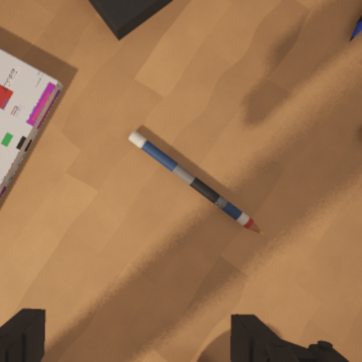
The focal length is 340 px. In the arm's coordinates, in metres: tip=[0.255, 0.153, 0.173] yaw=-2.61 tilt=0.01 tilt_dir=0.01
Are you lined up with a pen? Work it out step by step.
Pen: at (193, 182)
Going straight down, the gripper lands at: (140, 265)
Offset right in the picture ≈ 0.040 m
Offset up in the picture ≈ 0.067 m
Picture right, in the arm's axes = (cos(yaw), sin(yaw)) = (cos(-2.61), sin(-2.61)) = (-0.862, -0.507)
Picture up, in the arm's axes = (-sin(yaw), cos(yaw)) = (0.507, -0.862)
Move = offset right * picture right + offset up * picture up = 0.040 * (-0.862, -0.507) + 0.067 * (0.507, -0.862) = (-0.001, -0.078) m
Target = tip + move = (0.255, 0.153) + (-0.001, -0.078) = (0.254, 0.075) m
Distance to move = sqrt((-0.001)^2 + (-0.078)^2) = 0.078 m
Lined up (within 0.02 m)? 0.078 >= 0.02, so no
